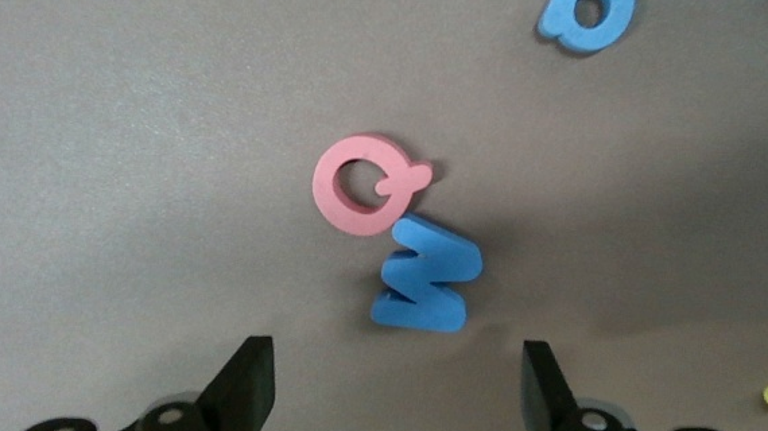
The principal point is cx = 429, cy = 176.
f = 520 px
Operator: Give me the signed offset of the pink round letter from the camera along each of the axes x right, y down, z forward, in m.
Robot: (-0.007, 0.000, 0.165)
